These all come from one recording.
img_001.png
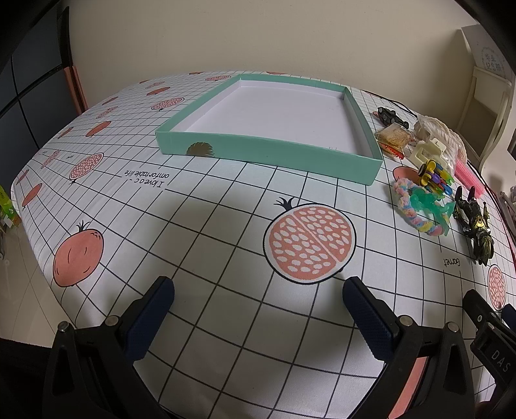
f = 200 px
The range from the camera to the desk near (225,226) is 15.4 cm.
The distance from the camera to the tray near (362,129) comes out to 23.7 cm.
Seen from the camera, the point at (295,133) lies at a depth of 24.7 cm.
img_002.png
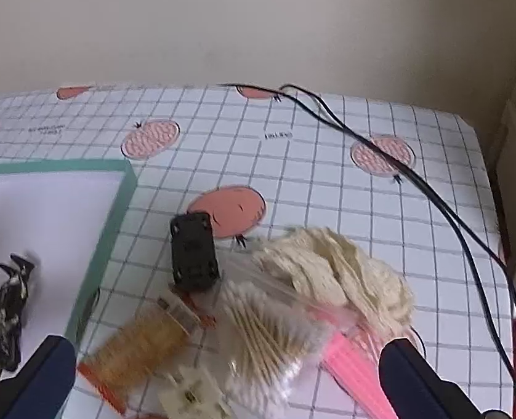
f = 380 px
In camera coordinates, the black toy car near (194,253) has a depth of 29.4 cm.
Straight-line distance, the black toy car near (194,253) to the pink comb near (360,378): 15.6 cm.
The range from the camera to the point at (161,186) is 38.1 cm.
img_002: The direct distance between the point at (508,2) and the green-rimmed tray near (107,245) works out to 52.9 cm.
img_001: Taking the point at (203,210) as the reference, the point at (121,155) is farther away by 7.6 cm.
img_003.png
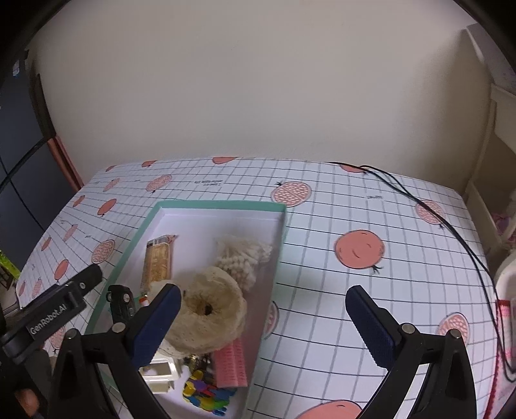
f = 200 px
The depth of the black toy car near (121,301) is 17.0 cm.
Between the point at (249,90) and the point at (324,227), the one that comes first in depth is the point at (324,227).
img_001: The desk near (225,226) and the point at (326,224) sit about 8.0 cm from each other.
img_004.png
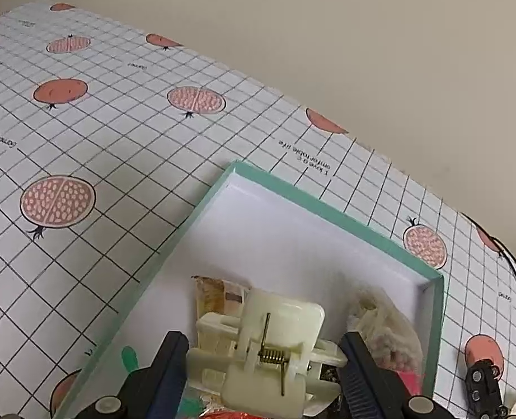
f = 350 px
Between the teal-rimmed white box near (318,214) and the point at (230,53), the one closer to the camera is the teal-rimmed white box near (318,214).
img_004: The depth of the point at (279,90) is 47.2 cm.
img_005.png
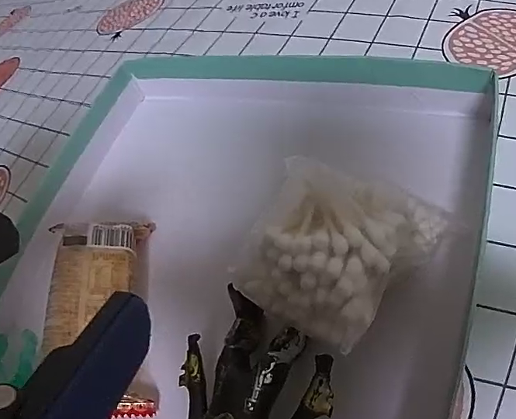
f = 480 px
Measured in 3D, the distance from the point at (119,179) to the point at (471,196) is 21.1 cm.
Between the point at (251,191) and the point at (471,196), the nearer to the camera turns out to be the point at (471,196).
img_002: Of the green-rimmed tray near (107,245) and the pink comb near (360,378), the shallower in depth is the pink comb.
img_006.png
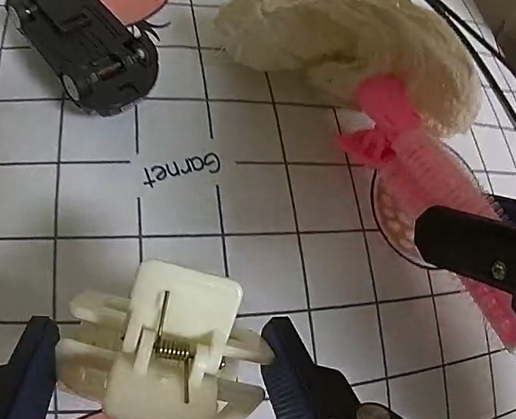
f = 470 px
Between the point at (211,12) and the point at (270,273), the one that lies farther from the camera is the point at (211,12).
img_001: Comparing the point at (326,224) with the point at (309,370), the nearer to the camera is the point at (309,370).
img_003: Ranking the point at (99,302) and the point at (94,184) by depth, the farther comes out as the point at (94,184).
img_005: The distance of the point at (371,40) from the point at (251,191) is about 12.9 cm.
